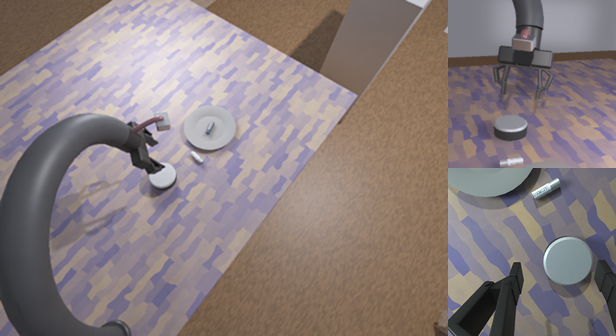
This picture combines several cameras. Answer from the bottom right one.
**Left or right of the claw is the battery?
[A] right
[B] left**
B

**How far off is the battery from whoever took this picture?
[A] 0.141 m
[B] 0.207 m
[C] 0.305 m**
B

